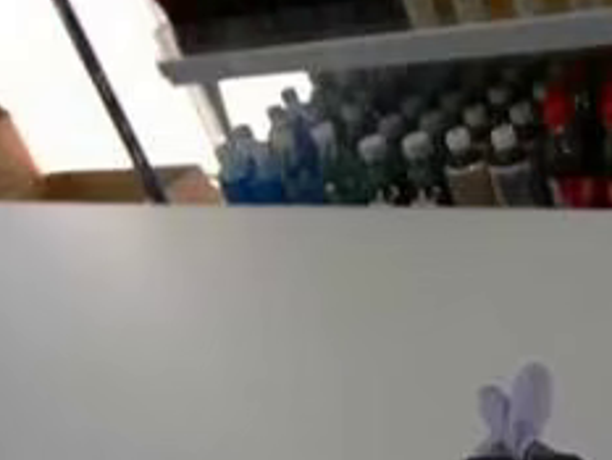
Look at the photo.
Prompt: Which has more distance from the camera: the surface at 479,350 or the surface at 69,124?
Response: The farther one is the surface at 69,124.

Prompt: what's the real distance the surface at 248,156 to the surface at 137,106
Response: 1.23 m

Prompt: 2 m: is the surface at 390,180 farther than that from the camera? Answer yes or no.
Response: no

Prompt: Depth reading at the surface at 137,106?
Response: I'd estimate 2.56 m.

Prompt: Give an estimate of the distance between the surface at 69,124 and the surface at 390,180.
Response: ~1.80 m

Prompt: What is the Euclidean distance between the surface at 374,364 and the surface at 479,350?
Response: About 0.05 m.

Prompt: Would the surface at 374,364 be more than 0.2 m from the camera in this shot? Answer yes or no.
Response: yes

